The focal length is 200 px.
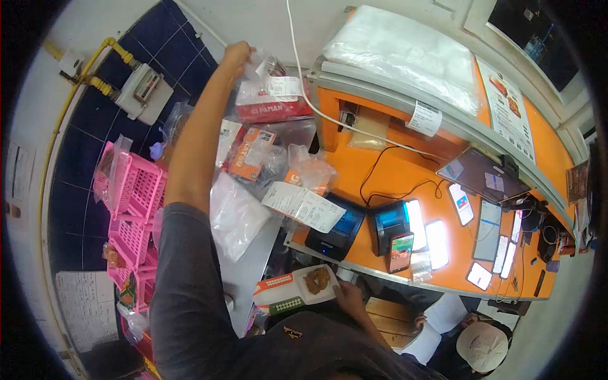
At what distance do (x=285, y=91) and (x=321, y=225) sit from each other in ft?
1.220

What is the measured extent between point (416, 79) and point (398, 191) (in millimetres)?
407

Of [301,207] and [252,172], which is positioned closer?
[301,207]

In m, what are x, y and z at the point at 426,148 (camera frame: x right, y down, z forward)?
(0.458, -0.151, 0.624)

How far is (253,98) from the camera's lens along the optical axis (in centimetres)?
49.0

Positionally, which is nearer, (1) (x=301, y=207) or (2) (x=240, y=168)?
(1) (x=301, y=207)

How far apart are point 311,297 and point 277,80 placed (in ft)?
2.160

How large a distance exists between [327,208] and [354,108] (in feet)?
1.186

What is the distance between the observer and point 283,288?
0.496 m

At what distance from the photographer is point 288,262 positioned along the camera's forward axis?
3.549 ft

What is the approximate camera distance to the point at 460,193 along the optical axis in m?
0.554

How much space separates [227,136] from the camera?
2.092 ft

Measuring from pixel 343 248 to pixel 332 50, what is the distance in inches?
18.97

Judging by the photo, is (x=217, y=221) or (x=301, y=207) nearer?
(x=301, y=207)

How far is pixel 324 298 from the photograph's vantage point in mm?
525

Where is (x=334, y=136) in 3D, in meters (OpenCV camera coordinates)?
(0.086, -0.152, 0.547)

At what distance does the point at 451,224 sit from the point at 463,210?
0.080 metres

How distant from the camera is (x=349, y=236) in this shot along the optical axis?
1.676 feet

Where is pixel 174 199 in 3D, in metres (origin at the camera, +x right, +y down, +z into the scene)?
(-0.178, 0.014, 0.225)

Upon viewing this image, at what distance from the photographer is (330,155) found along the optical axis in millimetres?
648

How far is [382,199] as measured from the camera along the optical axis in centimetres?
59.7
